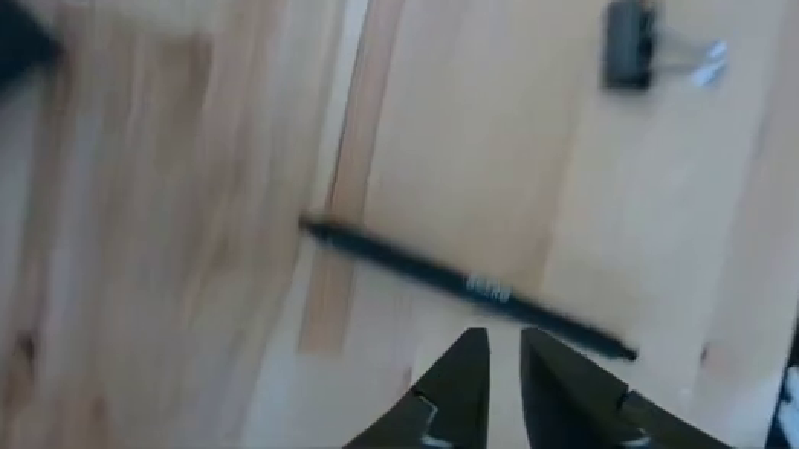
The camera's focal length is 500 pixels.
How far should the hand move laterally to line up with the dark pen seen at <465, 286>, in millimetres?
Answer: That's 11 millimetres left.
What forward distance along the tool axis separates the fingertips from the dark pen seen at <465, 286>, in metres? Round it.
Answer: Approx. 0.08 metres.
